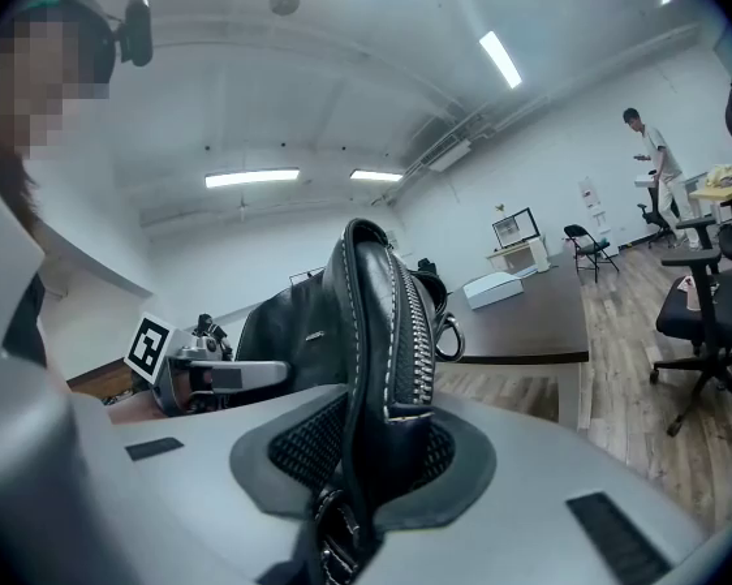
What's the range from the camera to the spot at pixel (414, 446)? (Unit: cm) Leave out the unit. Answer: 9.0
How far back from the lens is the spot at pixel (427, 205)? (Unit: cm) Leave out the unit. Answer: 452.8
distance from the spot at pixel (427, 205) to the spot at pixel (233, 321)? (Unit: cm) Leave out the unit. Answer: 482.5
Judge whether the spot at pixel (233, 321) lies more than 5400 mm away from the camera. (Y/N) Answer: N
